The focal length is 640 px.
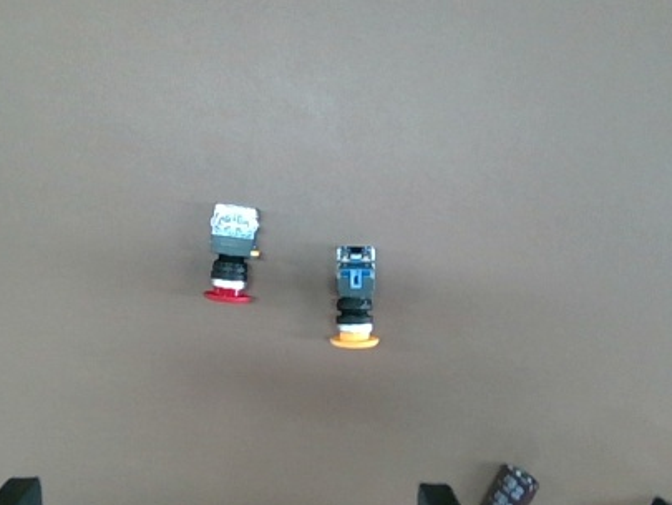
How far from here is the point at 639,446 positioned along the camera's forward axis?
22.17 inches

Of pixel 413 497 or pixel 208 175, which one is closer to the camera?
pixel 208 175

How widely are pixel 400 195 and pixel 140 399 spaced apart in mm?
281

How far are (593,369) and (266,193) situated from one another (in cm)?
31.0

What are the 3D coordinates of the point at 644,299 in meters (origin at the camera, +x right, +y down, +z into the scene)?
(0.252, 0.039, 0.549)

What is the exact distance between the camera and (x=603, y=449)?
0.56 m

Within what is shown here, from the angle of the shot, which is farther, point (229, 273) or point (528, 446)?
point (528, 446)

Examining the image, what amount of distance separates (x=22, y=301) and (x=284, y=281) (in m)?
0.23

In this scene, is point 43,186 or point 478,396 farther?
point 478,396

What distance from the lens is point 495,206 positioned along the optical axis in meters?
0.54

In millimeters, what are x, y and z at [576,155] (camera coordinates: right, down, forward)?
(191, -77, 533)

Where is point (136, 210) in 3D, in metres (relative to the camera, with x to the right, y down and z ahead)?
(-0.166, -0.035, 0.523)

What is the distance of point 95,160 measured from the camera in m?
0.52

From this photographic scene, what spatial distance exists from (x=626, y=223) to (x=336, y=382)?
27.0 cm

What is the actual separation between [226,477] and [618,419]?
338 millimetres

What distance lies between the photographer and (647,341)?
0.55 m

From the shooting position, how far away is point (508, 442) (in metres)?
0.56

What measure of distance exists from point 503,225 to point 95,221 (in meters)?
0.34

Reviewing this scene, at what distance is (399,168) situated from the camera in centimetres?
52.8

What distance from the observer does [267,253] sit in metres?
0.53

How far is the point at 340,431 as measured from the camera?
0.55 m
